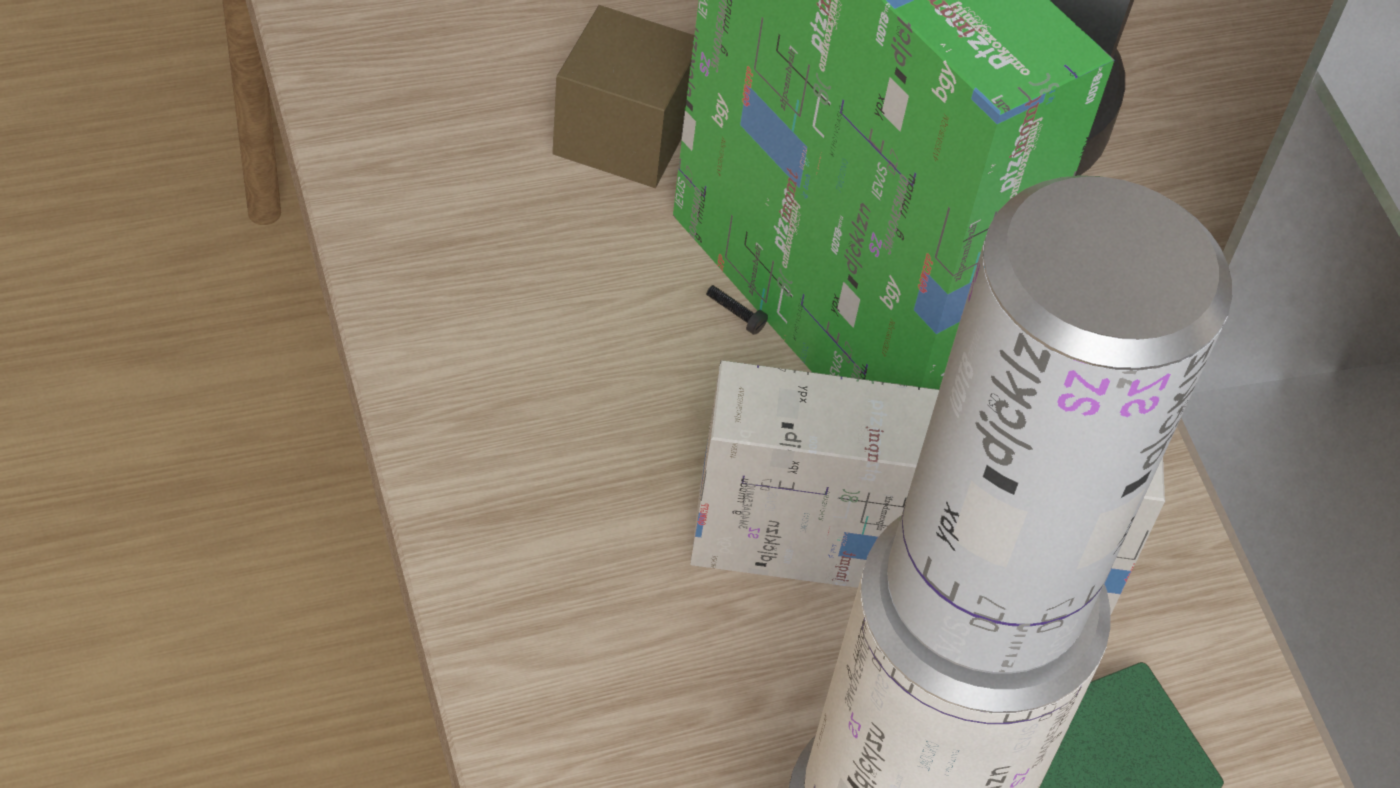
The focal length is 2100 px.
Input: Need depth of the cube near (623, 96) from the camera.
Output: approximately 95.9 cm
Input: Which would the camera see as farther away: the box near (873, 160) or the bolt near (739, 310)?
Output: the bolt
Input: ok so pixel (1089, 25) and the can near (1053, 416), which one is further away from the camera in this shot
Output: pixel (1089, 25)
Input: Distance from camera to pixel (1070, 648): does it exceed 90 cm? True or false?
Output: false
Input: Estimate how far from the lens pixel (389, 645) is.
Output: approximately 155.2 cm
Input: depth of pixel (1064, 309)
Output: approximately 42.9 cm
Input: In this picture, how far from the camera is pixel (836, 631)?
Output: approximately 86.0 cm
